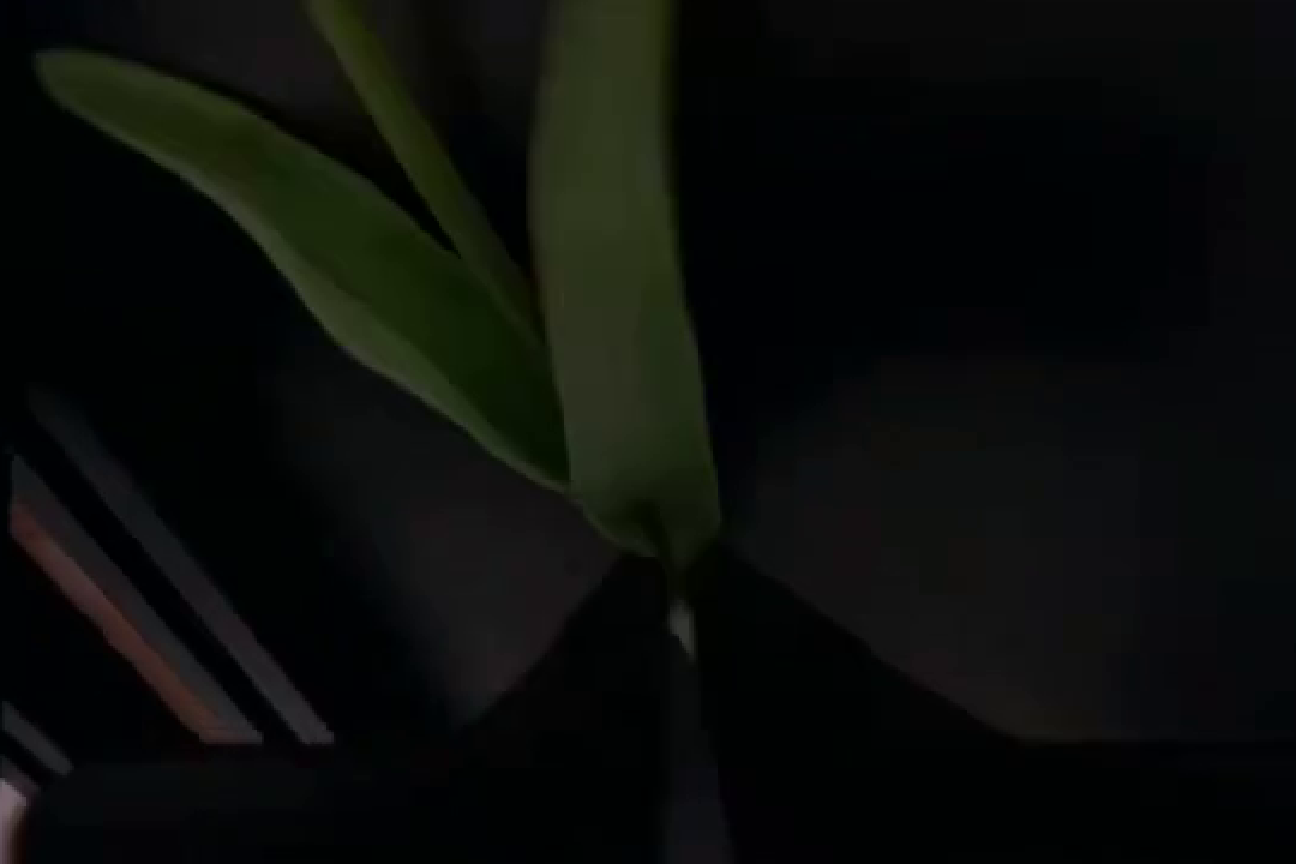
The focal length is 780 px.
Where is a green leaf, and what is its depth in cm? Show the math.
Pixel: (397, 298)
Edge pixels: (117, 60), (562, 442)
Span in pixels = sqrt((562 - 117)^2 + (442 - 60)^2) = 586 px
Physical span: about 7.3 cm
Distance = focal length * physical span / span in pixels = 780 * 7.3 / 586 = 9.7 cm
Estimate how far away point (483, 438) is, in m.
0.11
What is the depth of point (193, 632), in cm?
15.0
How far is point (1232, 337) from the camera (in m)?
0.10
